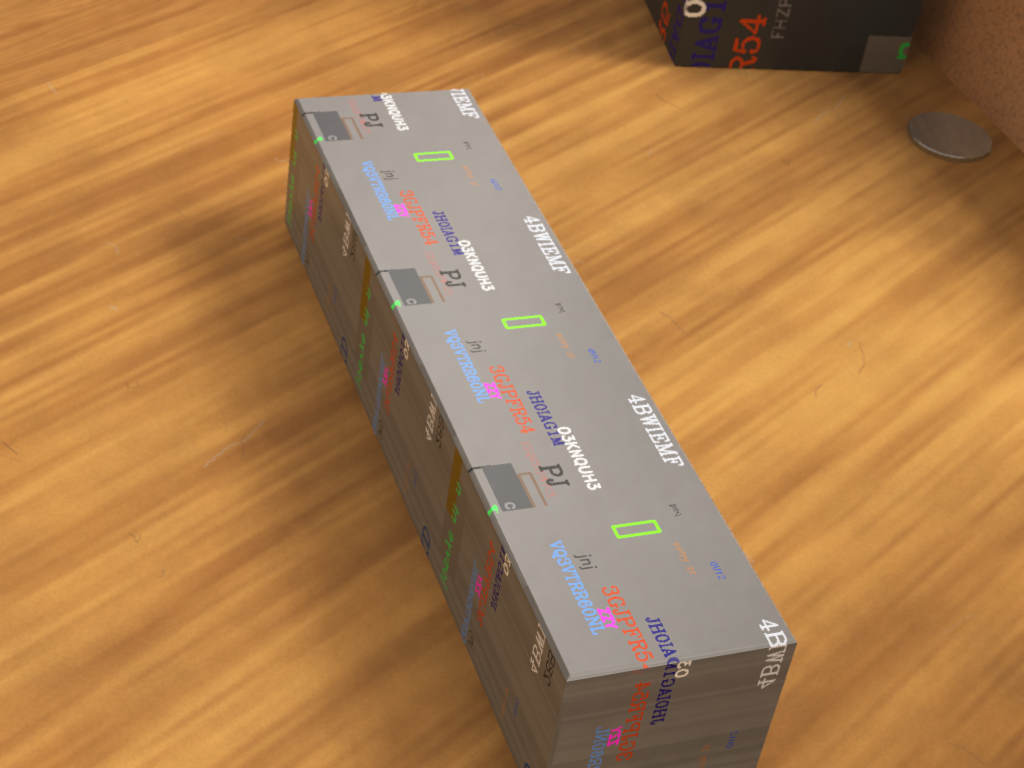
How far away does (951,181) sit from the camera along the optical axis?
56.6 cm

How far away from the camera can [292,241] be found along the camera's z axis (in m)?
0.497

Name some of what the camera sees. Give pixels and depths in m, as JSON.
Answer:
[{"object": "coin", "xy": [949, 137], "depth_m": 0.582}]

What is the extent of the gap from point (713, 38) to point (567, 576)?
0.901ft

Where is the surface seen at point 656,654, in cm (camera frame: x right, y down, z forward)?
(2.6, 4.9, 34.9)

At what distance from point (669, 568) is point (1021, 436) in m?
0.147

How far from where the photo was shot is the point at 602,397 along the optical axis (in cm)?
40.4

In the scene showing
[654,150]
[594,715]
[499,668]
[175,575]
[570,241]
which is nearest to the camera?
[594,715]

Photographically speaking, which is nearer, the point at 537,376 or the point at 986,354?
the point at 537,376

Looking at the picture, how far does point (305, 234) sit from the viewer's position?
483 millimetres

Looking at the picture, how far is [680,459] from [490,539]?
0.045m

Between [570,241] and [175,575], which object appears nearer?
[175,575]

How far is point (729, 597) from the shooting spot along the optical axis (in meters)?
0.363

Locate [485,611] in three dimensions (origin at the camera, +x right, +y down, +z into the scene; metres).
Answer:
(-0.005, 0.045, 0.380)

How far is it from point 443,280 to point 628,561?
9.1cm

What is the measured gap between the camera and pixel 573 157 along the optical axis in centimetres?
54.7

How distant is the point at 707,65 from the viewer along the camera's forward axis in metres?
0.597

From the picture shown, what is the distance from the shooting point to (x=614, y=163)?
1.798ft
